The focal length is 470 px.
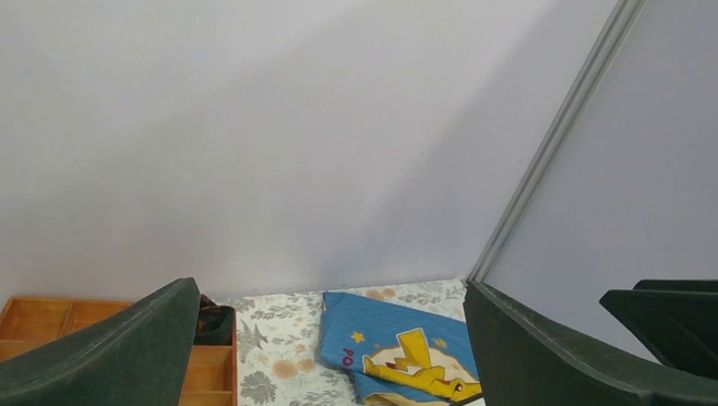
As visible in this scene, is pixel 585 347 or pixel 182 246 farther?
pixel 182 246

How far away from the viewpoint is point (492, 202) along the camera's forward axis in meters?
1.041

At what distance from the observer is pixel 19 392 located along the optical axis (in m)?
0.062

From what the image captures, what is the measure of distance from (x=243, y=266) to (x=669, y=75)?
31.48 inches

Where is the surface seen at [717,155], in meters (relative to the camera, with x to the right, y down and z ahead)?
(0.550, -0.072, 0.741)

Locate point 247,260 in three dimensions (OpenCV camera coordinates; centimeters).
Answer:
(-20.6, 10.5, 84.9)

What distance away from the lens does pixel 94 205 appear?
0.670 m

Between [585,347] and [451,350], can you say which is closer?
[585,347]

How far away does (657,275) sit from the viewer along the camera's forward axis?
809 millimetres

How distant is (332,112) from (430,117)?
0.619ft

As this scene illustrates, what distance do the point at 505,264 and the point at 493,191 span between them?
19.3 centimetres

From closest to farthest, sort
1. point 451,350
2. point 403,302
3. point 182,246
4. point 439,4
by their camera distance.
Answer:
point 439,4 < point 182,246 < point 451,350 < point 403,302

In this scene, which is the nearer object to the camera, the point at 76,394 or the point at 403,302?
the point at 76,394

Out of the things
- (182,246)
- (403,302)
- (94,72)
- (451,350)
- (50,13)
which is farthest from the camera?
(403,302)

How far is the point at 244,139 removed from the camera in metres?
0.713

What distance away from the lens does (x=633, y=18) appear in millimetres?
858

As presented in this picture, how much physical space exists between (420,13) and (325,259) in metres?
0.475

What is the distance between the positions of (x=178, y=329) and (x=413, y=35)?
686 mm

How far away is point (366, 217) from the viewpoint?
0.914 metres

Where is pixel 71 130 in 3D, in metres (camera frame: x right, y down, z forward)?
(-0.376, -0.095, 0.602)

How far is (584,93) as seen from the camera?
927 millimetres

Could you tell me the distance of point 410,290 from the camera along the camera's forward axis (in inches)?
41.57

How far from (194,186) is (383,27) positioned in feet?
1.219
